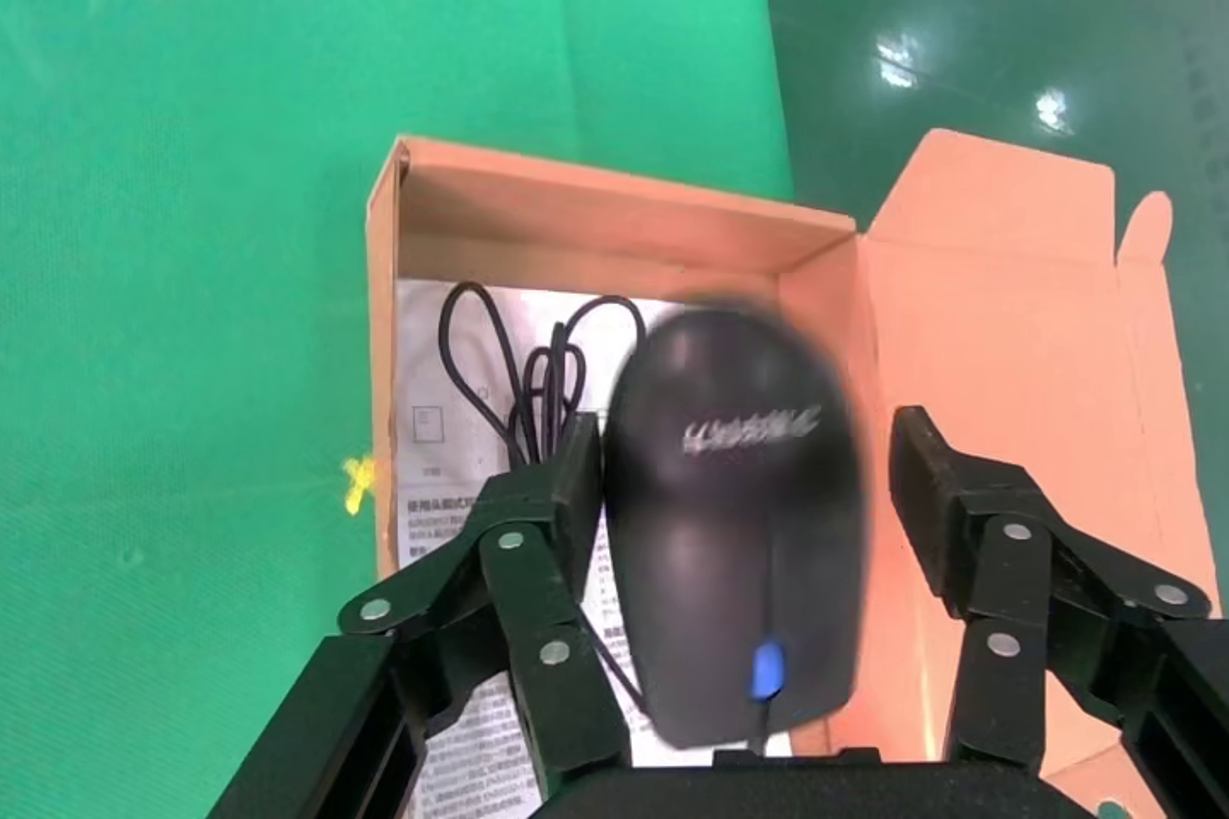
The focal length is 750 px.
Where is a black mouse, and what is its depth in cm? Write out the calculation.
Position in the image: (731, 447)
Endpoints: (610, 535), (863, 510)
Apparent span = √((863 − 610)² + (535 − 510)²) = 254 px
Physical span ≈ 4.9 cm
Depth = focal length × physical span / apparent span = 750 × 4.9 / 254 = 14.5 cm
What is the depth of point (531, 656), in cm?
8.9
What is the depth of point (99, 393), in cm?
19.8
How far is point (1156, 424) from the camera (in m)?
0.369
